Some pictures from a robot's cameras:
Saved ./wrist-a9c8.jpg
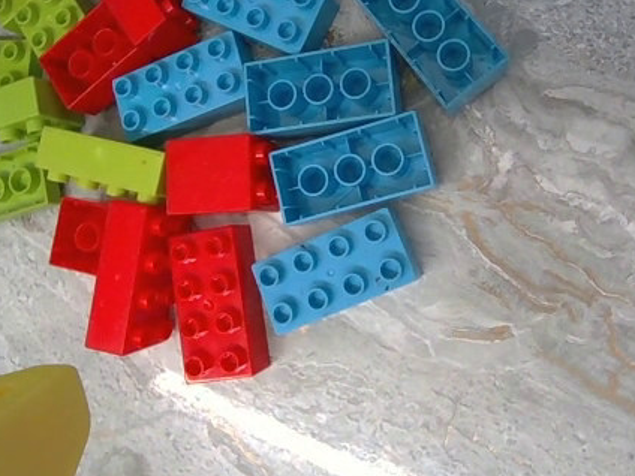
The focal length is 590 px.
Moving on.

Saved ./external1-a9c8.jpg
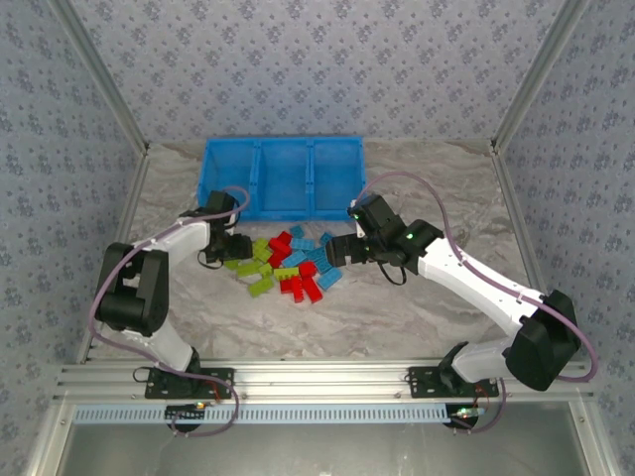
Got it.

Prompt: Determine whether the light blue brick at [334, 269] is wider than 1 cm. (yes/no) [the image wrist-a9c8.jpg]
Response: yes

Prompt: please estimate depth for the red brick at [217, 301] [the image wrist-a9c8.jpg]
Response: 24.9 cm

